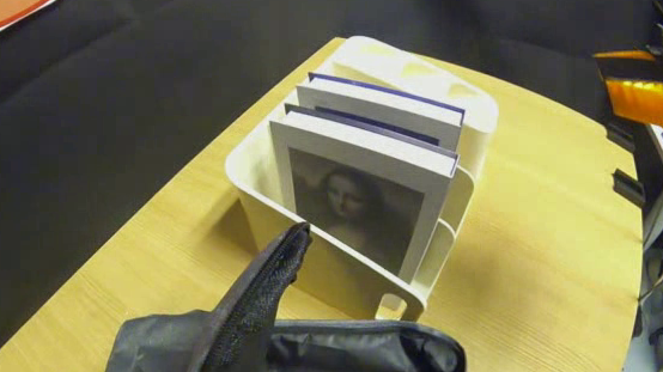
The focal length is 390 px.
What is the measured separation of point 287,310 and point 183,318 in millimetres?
133

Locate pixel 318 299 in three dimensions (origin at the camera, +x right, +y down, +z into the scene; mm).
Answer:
(-11, 160, 467)

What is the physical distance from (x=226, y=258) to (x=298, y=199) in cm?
17.6

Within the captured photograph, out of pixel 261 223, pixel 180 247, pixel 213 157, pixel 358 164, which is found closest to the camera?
pixel 358 164

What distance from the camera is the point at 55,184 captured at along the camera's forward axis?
1.173 feet

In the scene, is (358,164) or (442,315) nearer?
(358,164)

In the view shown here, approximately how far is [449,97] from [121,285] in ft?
1.868

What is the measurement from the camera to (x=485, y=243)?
1.744ft

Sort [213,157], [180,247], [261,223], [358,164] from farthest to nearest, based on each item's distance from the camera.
[213,157]
[180,247]
[261,223]
[358,164]

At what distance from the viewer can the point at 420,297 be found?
32.6 cm

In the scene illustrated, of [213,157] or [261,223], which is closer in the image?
[261,223]

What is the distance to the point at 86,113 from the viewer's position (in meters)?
0.363

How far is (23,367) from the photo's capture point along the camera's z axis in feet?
1.110

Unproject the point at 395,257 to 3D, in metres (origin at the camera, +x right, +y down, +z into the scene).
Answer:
(0.069, 0.079, 0.387)

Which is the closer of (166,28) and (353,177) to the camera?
(353,177)

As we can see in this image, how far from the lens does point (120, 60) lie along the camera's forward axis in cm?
37.7

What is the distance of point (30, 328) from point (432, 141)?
1.929ft

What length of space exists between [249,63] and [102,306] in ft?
1.694

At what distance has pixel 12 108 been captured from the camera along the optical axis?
26.6 cm

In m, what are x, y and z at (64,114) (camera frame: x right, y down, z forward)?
(-0.274, -0.101, 0.332)

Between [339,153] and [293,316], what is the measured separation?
0.252m

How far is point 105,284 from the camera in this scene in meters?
0.452

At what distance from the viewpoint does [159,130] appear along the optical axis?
504mm
